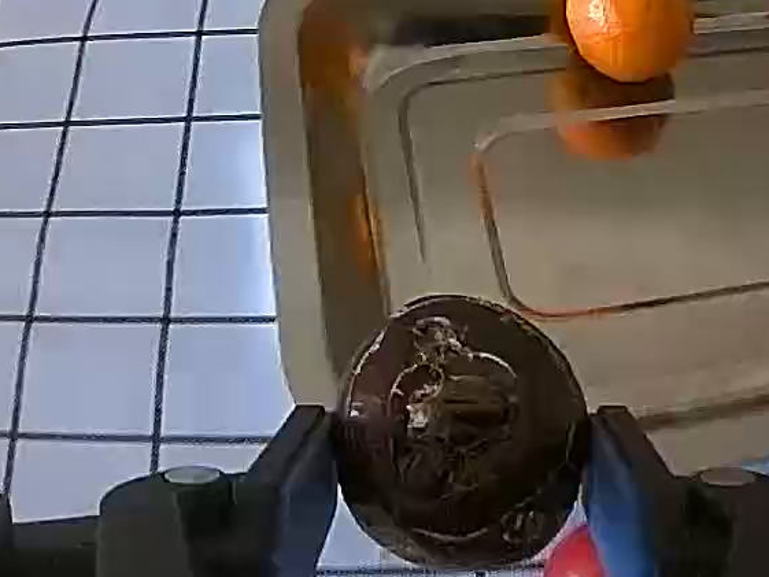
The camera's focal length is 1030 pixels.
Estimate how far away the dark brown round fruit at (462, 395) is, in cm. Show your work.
Actual size ≈ 4.0 cm
Edges: (443, 566), (473, 299)
Size in the image = √((473 − 443)² + (566 − 299)²) = 269 px
Depth = focal length × actual size / size in the image = 1030 × 4.0 / 269 = 15.3 cm
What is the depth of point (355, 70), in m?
0.314
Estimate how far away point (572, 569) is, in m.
0.217
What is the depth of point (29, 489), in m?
0.244
